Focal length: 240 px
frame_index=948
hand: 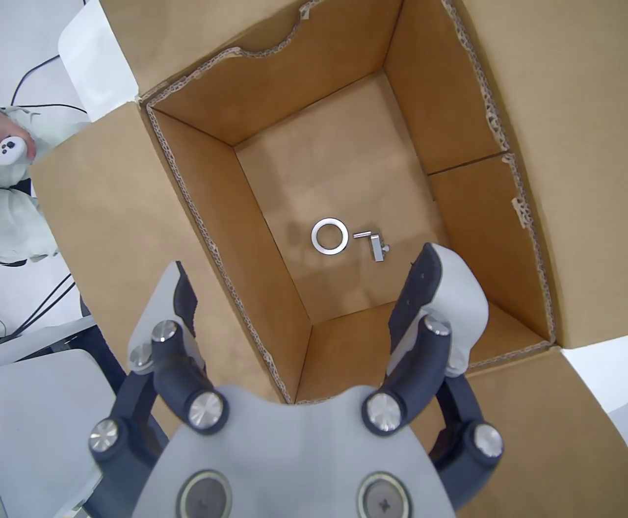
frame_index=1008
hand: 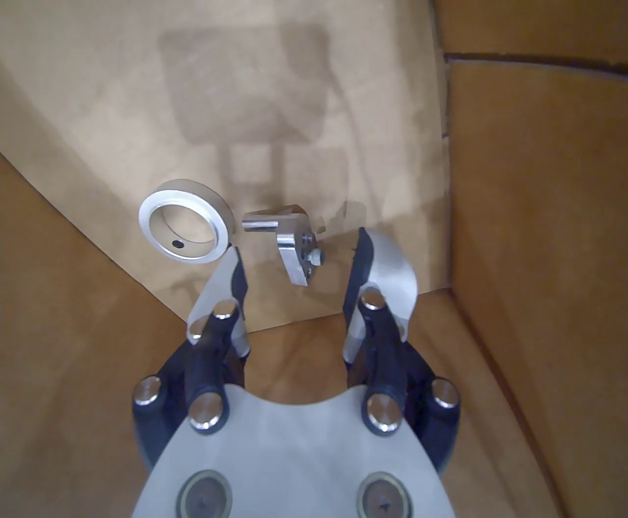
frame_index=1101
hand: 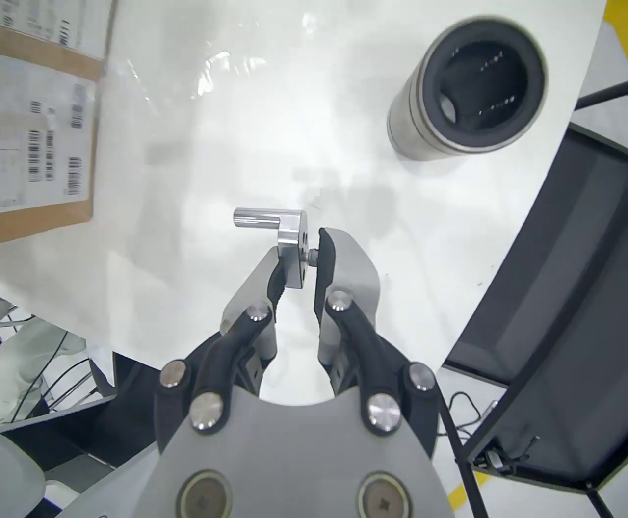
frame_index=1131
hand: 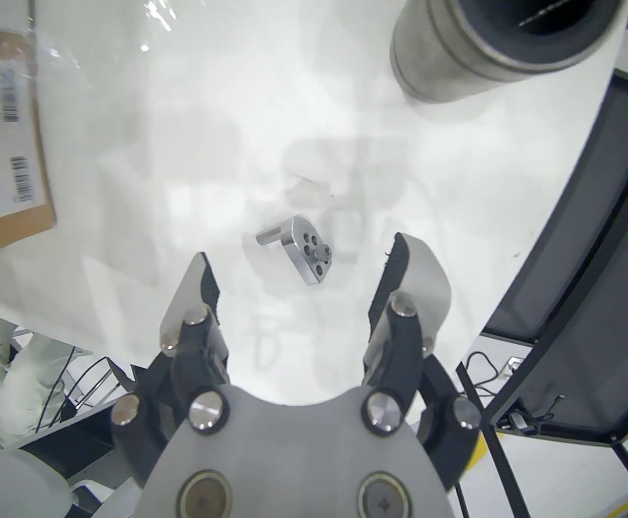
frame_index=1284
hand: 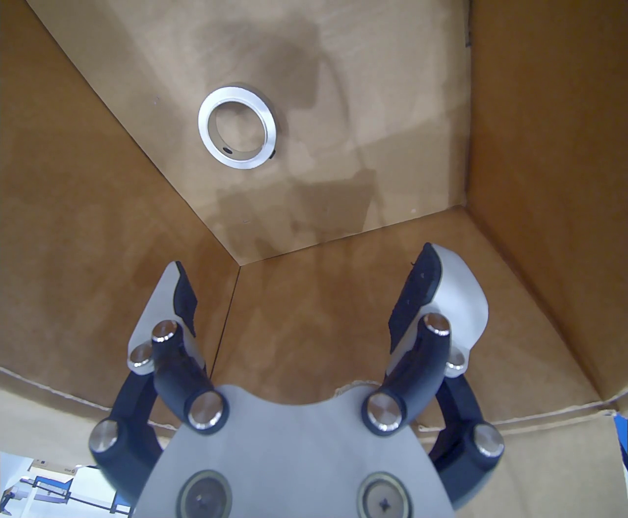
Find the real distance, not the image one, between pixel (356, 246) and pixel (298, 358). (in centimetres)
10.4
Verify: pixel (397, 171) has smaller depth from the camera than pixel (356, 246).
Yes.
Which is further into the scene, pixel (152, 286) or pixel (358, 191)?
pixel (358, 191)
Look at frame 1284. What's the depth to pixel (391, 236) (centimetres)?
19.7
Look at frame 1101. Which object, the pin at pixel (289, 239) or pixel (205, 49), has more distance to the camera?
pixel (205, 49)
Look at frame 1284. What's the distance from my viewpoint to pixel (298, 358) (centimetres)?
15.8
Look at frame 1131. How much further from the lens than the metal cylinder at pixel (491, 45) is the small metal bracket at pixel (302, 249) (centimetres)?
8.3
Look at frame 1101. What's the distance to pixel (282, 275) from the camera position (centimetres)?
11.4
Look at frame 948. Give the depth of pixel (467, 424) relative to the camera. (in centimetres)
6.3
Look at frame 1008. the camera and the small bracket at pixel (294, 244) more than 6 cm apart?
Yes.
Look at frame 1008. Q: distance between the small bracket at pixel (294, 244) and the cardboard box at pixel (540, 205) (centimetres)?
9.4
